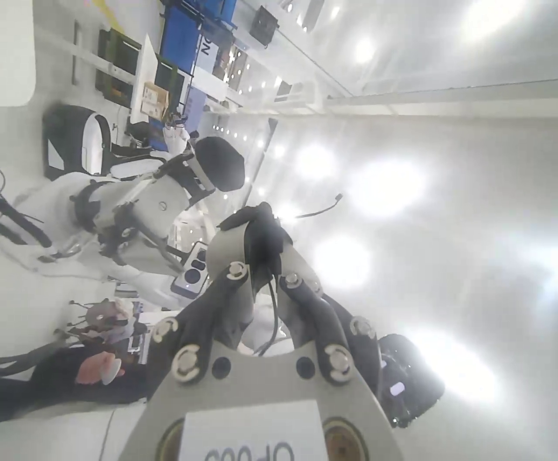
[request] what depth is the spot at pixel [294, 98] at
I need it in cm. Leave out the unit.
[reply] 551.1
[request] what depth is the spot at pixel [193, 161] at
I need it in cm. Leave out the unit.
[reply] 18.1
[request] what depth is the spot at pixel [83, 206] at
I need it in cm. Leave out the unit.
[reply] 18.4
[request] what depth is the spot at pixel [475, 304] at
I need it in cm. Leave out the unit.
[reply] 296.5
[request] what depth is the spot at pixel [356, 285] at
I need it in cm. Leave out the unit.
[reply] 431.7
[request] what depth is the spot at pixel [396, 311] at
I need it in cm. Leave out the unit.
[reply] 373.9
